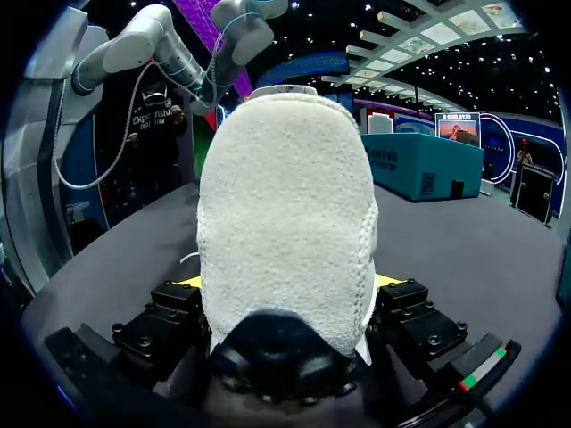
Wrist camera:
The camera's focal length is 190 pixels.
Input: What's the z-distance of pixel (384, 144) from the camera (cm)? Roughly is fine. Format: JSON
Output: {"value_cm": 42}
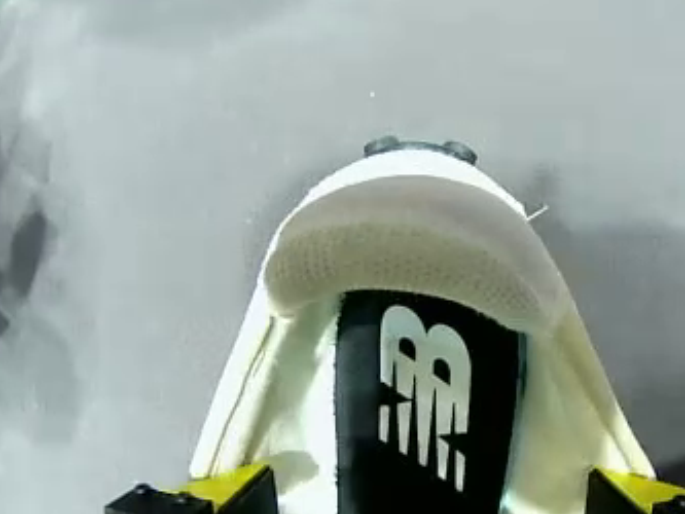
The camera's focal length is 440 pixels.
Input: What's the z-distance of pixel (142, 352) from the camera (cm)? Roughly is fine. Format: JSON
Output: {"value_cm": 19}
